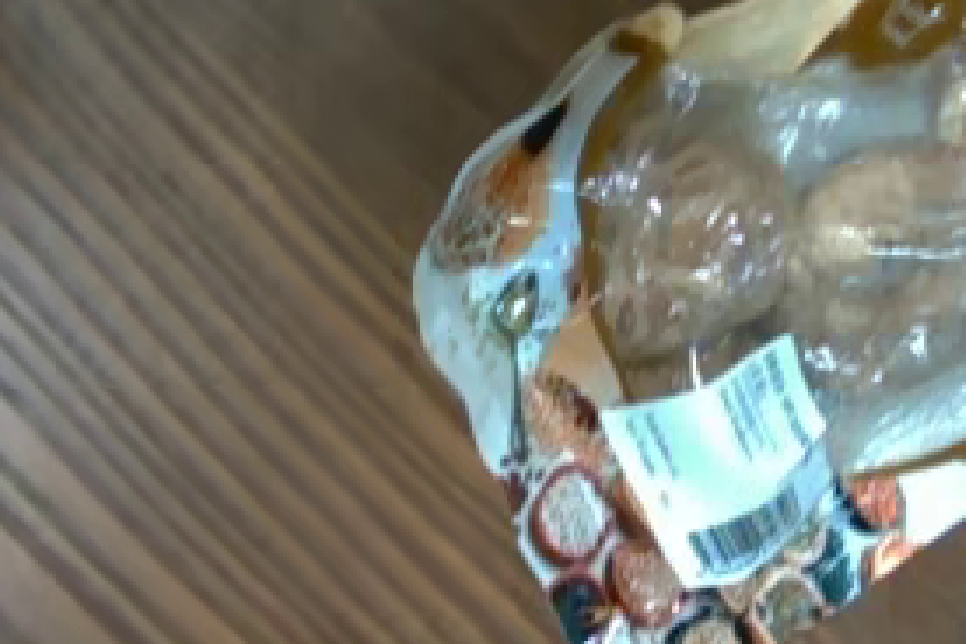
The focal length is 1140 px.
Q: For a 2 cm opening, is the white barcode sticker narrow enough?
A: no
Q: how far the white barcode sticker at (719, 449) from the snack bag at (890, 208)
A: 5.3 cm
